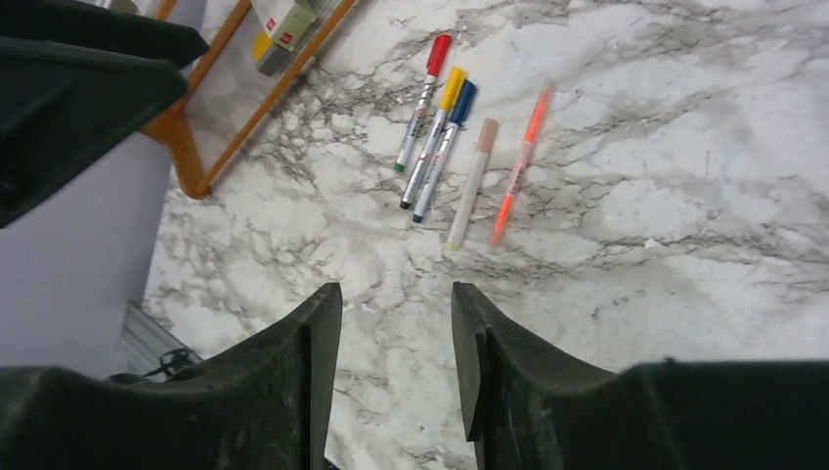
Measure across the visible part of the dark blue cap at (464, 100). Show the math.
True size ≈ 4.0 cm
Opposite edges: (456, 123), (472, 83)
Size in the image = √((472 - 456)² + (123 - 83)²) = 43 px
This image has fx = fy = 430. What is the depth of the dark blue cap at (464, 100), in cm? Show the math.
Distance from the camera = focal length · true size / size in the image = 430 · 4.0 / 43 = 40.0 cm
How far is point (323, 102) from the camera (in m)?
0.516
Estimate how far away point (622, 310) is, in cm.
31.4
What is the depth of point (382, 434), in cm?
42.6
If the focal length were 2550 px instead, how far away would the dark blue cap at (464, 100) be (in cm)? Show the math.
Distance from the camera = focal length · true size / size in the image = 2550 · 4.0 / 43 = 237.2 cm
